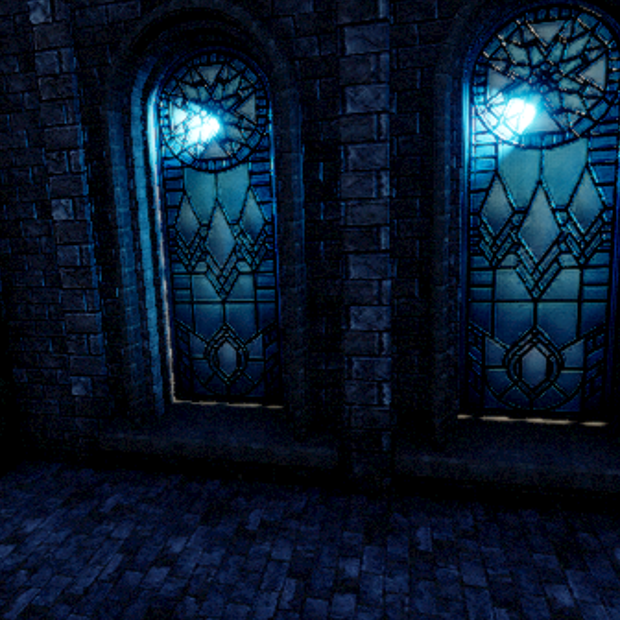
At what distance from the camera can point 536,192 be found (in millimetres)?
5653

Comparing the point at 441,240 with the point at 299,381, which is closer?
the point at 441,240

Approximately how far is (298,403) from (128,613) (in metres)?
2.32

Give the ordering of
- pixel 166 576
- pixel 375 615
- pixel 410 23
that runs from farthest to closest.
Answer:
pixel 410 23, pixel 166 576, pixel 375 615

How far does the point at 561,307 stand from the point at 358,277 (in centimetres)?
186

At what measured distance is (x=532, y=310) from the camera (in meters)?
5.88

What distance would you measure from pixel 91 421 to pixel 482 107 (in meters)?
5.05

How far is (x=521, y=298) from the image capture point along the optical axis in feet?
19.3

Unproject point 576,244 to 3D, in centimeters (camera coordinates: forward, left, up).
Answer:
(570, -231, 59)

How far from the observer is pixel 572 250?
18.8 ft

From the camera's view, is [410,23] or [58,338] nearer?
[410,23]

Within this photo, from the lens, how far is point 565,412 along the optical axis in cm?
605

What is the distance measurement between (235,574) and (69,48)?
5.07m

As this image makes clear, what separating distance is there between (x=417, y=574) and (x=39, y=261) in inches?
187

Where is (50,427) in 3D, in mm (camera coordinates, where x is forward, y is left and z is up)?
(6498, 3023, -1366)

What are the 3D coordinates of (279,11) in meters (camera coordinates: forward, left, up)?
(5.22, 0.29, 2.64)

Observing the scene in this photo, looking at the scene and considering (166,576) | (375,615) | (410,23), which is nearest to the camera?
(375,615)

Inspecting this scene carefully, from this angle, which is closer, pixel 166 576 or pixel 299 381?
pixel 166 576

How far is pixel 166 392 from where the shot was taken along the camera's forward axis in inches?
256

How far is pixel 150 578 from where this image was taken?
4.68 m

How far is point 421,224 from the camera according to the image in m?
5.46

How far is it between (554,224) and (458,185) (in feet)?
3.38

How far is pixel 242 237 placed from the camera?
20.0ft
